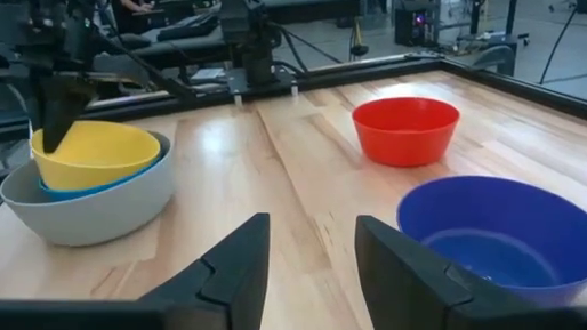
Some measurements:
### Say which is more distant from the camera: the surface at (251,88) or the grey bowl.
surface at (251,88)

